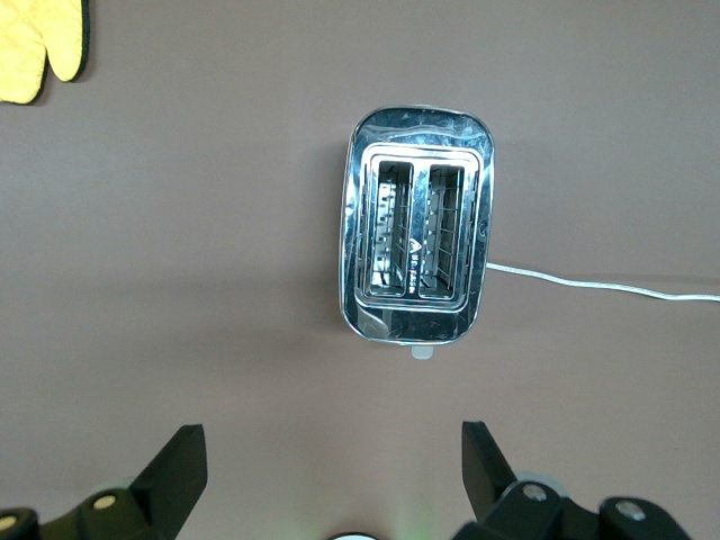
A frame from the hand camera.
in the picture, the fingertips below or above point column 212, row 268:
below
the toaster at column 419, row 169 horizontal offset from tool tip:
7.1 centimeters to the right
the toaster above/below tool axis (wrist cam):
13.0 centimeters up
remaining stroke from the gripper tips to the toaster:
29.4 centimeters
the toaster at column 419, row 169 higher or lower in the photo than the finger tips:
higher
